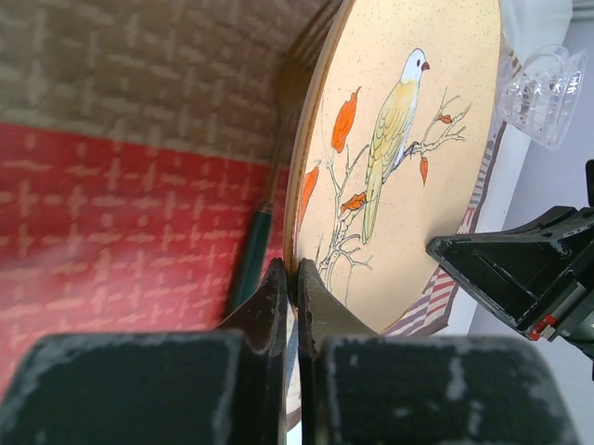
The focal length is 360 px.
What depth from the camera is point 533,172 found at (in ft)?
2.420

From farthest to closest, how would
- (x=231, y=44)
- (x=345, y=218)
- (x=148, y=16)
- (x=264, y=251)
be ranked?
1. (x=264, y=251)
2. (x=345, y=218)
3. (x=231, y=44)
4. (x=148, y=16)

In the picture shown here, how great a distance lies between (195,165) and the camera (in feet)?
0.516

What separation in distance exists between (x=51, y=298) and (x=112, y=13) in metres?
0.100

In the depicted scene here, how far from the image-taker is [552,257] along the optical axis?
0.249 meters

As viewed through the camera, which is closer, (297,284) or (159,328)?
(297,284)

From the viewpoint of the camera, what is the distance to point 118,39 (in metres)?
0.121

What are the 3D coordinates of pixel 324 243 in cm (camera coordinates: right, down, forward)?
(1.1, 0.9, 16.4)

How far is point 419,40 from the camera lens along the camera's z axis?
163 millimetres

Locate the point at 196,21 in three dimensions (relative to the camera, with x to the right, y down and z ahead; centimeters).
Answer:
(-4.0, -7.8, 13.9)

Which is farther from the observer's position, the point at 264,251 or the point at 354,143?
the point at 264,251

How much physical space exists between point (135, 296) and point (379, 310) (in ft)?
0.457

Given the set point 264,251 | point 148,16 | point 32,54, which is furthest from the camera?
point 264,251

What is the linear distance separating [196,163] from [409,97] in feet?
0.362

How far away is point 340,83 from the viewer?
131mm

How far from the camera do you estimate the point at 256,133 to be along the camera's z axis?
0.178 metres

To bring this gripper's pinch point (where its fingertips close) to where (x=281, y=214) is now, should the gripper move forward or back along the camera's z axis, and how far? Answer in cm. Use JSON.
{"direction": "forward", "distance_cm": 6.0}

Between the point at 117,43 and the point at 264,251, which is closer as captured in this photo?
the point at 117,43

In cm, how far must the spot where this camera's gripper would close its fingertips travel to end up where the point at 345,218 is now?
4.1

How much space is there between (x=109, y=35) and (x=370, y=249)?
0.156 m

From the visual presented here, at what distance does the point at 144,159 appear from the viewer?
139 millimetres

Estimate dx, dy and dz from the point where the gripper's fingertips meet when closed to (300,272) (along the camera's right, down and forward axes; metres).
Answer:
(0.002, -0.001, -0.019)

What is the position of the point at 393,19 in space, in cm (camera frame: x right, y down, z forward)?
(3.7, -8.0, 14.1)

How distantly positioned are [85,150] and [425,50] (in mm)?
152

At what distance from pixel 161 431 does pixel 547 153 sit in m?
0.881

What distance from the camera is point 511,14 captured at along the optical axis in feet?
1.365

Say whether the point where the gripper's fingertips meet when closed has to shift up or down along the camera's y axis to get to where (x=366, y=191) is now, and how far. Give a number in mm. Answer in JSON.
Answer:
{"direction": "up", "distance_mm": 35}
